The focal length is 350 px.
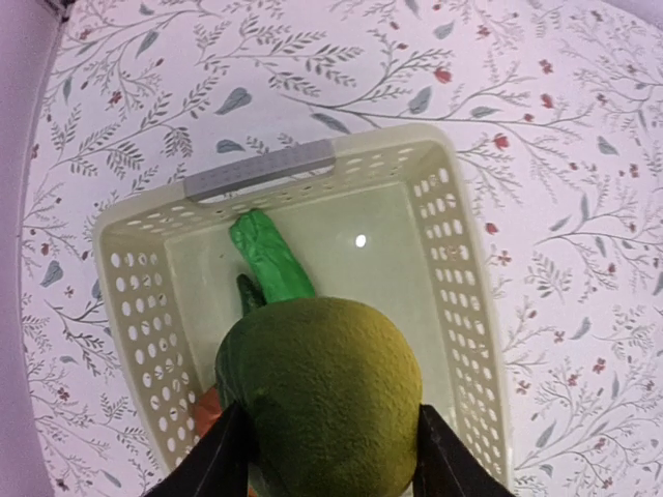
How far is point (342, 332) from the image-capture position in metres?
0.090

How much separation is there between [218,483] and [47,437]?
34.9 cm

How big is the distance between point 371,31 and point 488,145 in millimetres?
139

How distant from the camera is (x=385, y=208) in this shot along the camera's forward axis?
25.5 centimetres

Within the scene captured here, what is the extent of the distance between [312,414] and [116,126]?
0.962 feet

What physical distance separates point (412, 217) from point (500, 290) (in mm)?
93

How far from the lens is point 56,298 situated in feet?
0.825

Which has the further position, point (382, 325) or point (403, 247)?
point (403, 247)

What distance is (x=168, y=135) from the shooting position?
259mm

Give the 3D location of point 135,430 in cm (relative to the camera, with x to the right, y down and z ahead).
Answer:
(-16.9, 16.3, 24.8)

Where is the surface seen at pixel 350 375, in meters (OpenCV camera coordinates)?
(0.005, 0.032, 0.082)

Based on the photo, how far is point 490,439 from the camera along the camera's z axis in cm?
19.0

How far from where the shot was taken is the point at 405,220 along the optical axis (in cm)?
25.6

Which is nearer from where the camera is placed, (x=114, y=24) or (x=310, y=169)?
(x=310, y=169)

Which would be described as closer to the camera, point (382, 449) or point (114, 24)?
point (382, 449)

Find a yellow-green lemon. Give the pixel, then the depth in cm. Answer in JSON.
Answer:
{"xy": [321, 399], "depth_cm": 7.9}

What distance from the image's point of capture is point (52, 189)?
25.6 centimetres

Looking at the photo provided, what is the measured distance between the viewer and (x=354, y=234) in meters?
0.254
